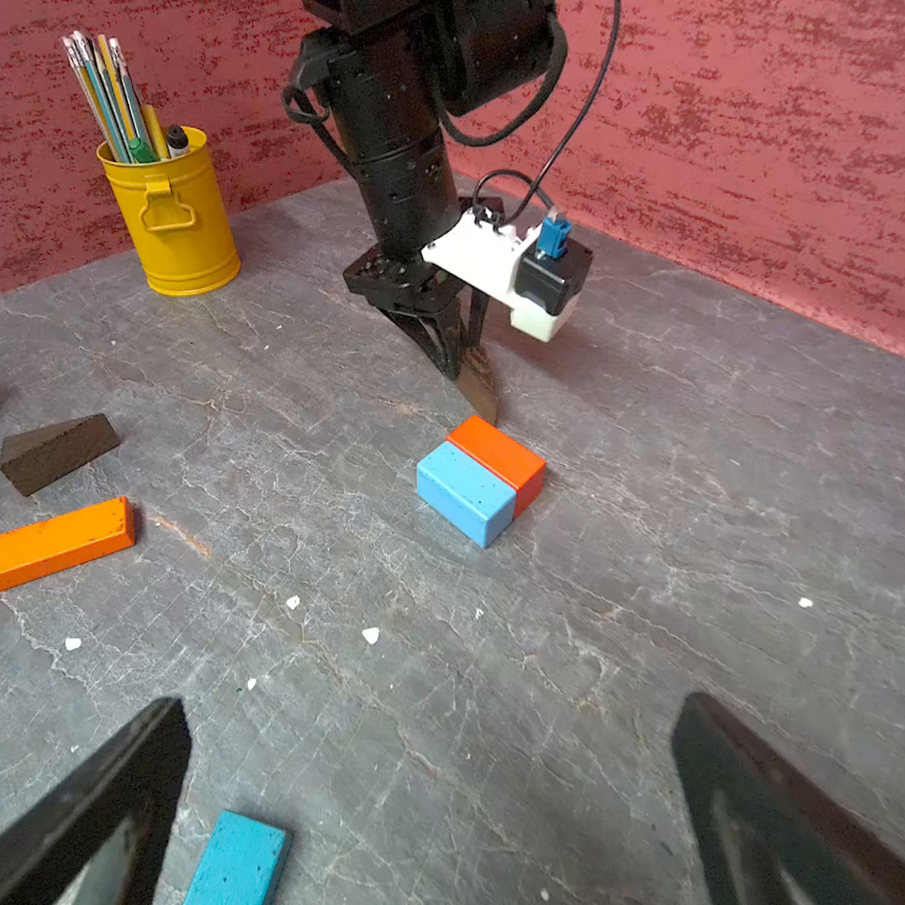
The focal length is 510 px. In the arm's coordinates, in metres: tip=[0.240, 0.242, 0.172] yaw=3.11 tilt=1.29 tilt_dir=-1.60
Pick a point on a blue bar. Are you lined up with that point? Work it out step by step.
Blue bar: at (240, 861)
Spot straight below the gripper: (432, 892)
Gap right in the picture ≈ -0.074 m
Gap up in the picture ≈ 0.006 m
Picture right, in the arm's axes = (cos(yaw), sin(yaw)) = (cos(3.11), sin(3.11)) = (-1.000, 0.032)
Picture up, in the arm's axes = (-sin(yaw), cos(yaw)) = (-0.032, -1.000)
Move = gap right * picture right + gap up * picture up = -0.074 * (-1.000, 0.032) + 0.006 * (-0.032, -1.000) = (0.074, -0.008) m
Target = tip + move = (0.240, 0.242) + (0.074, -0.008) = (0.314, 0.234) m
Distance to move = sqrt(0.074^2 + (-0.008)^2) = 0.074 m
Lined up (within 0.02 m)? 0.074 >= 0.02, so no
